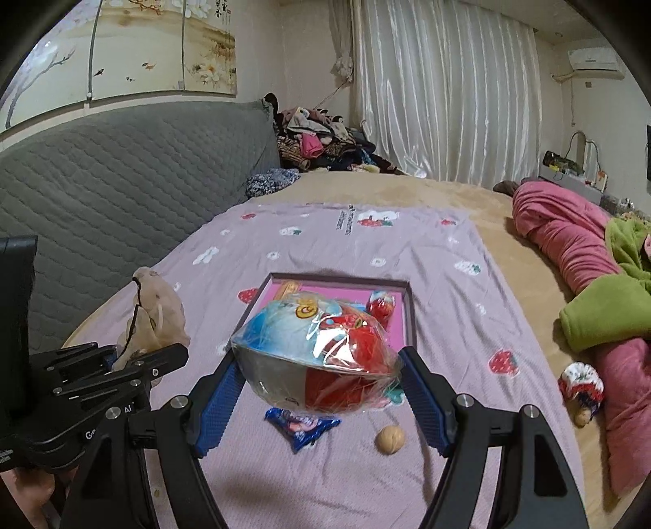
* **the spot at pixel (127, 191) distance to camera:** 58.3 centimetres
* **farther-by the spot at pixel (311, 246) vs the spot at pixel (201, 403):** 60.0 centimetres
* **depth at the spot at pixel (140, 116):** 57.0 centimetres
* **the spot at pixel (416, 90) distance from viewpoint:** 173.9 centimetres
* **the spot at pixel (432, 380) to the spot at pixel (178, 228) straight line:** 98.1 centimetres
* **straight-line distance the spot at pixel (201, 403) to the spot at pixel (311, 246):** 61.7 centimetres
